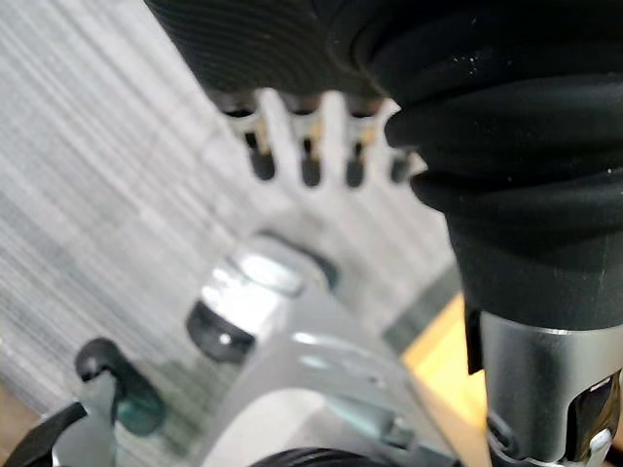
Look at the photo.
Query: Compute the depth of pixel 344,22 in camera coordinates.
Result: 60 mm.
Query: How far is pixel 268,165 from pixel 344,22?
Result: 125 mm.
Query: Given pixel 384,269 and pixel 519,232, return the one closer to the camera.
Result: Pixel 519,232.
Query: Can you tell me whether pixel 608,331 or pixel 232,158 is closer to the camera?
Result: Pixel 608,331.
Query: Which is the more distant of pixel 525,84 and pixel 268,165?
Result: Pixel 268,165.
